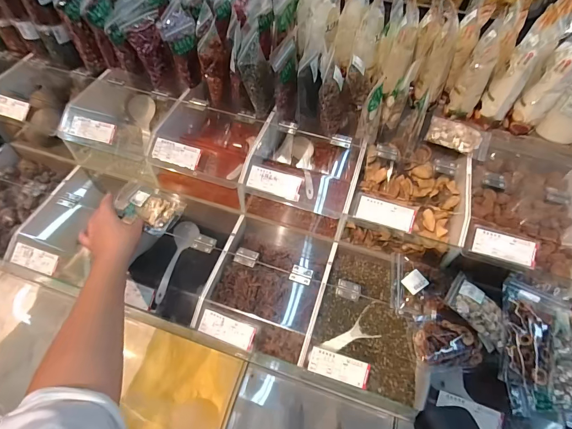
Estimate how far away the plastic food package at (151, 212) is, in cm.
68.7
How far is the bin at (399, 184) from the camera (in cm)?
65.4
